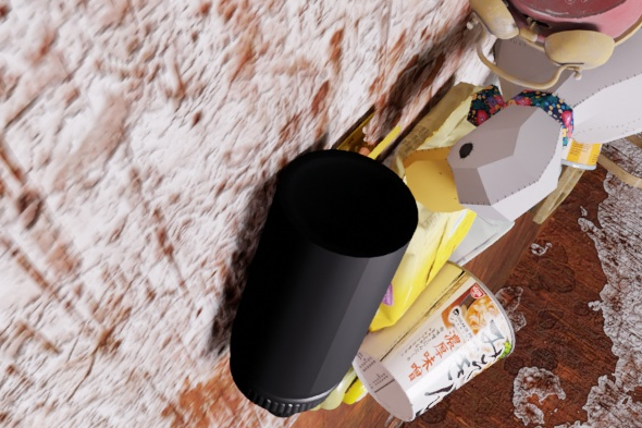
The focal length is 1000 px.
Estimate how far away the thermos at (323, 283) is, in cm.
65.5
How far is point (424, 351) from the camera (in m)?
0.911
